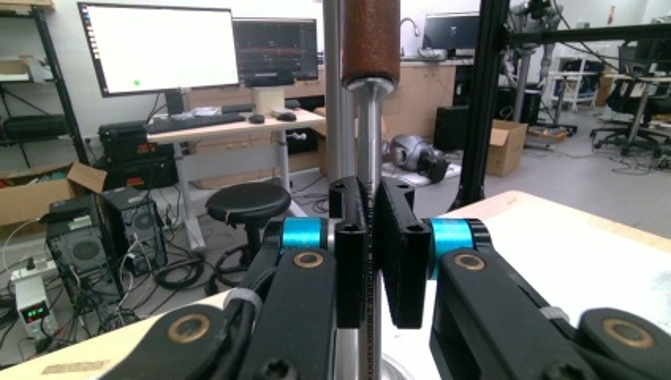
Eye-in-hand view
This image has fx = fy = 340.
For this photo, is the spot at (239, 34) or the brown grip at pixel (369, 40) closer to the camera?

brown grip at pixel (369, 40)

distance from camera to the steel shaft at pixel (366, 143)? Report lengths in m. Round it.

0.1

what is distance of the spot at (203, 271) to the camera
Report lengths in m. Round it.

1.6

